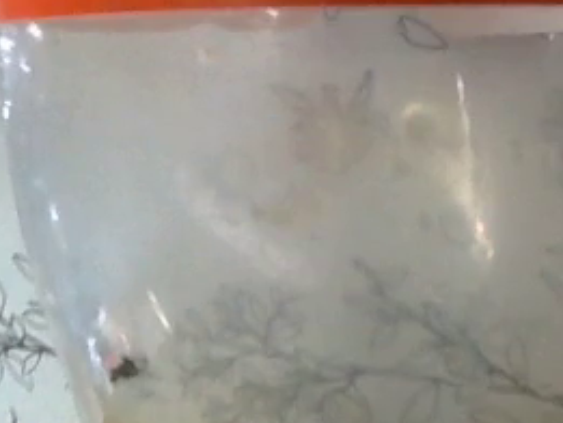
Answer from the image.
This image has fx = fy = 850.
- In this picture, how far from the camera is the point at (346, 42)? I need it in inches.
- about 2.2 inches
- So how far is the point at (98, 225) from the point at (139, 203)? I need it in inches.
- about 0.2 inches
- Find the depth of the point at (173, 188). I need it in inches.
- about 2.5 inches
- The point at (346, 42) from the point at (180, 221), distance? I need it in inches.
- about 0.7 inches
